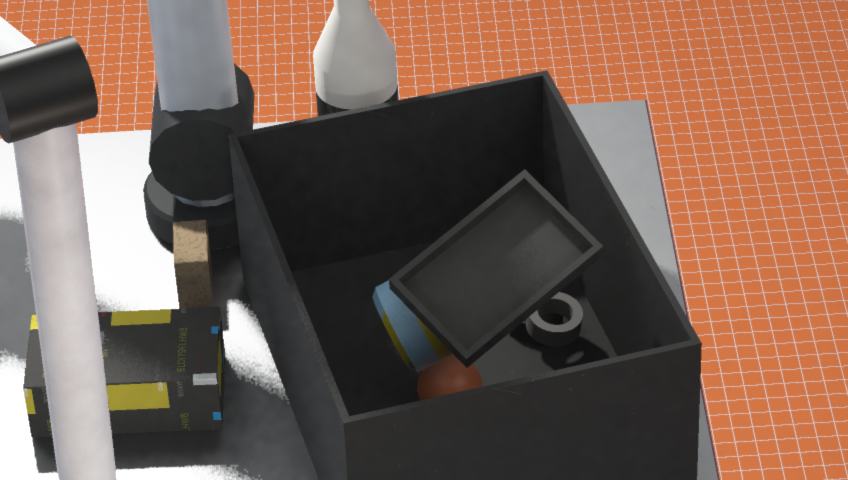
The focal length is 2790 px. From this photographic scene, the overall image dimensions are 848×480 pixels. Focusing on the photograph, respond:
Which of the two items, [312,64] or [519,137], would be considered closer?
[519,137]

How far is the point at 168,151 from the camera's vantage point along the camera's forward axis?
8.458 ft

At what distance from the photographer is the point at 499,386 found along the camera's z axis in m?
2.227

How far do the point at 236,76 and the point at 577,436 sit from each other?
558 millimetres

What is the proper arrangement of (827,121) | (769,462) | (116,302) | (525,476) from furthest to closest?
(827,121) > (769,462) > (116,302) > (525,476)

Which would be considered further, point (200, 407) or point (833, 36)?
point (833, 36)

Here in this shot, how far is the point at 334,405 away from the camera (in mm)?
2225

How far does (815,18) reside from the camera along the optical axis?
14.528 ft

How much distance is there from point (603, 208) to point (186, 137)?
401 mm

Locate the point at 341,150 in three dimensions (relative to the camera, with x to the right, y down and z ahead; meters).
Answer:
(-0.075, -0.081, 2.540)

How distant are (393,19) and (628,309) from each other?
2.092 m

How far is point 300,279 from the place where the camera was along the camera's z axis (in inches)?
102.38

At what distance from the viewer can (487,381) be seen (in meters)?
2.481

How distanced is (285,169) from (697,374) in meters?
0.466

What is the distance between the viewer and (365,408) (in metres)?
2.459

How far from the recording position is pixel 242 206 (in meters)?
2.508

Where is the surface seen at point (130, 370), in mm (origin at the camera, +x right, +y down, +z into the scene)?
(-255, 113, 2425)
